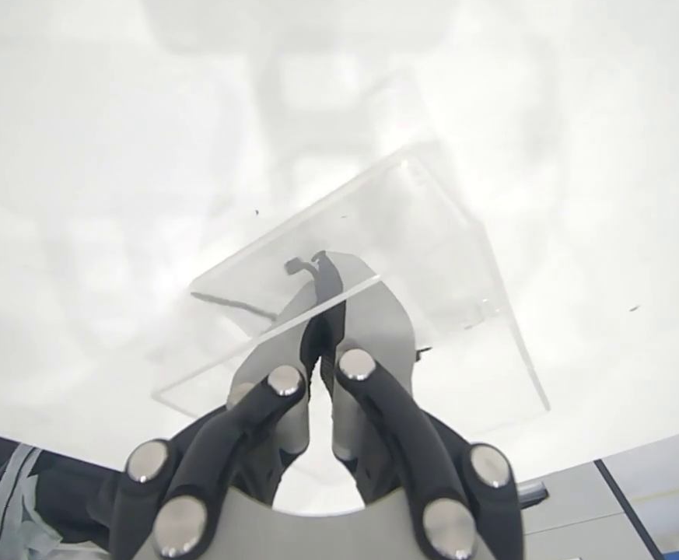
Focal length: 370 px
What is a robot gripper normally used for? Grasping and holding objects.
Pixel (379, 101) farther than pixel (239, 418) by? Answer in mm. Format: JSON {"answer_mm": 24}
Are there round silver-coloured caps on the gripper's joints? Yes, there are several.
Depth to the thin dark strip at (230, 299), please. Answer in mm. Format: JSON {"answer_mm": 130}
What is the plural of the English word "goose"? Geese.
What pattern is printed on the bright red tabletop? The tabletop is white and plain, not red.
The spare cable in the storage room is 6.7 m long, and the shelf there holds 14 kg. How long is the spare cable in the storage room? 6.7 m
Give the depth of pixel (408, 92) relative to the camera. Answer in mm. Format: JSON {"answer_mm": 93}
